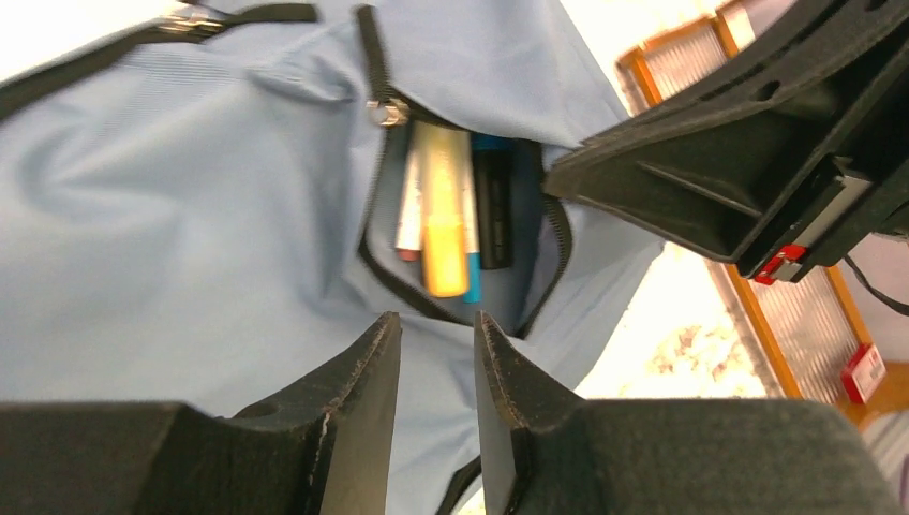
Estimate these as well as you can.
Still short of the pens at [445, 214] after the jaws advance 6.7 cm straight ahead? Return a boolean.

true

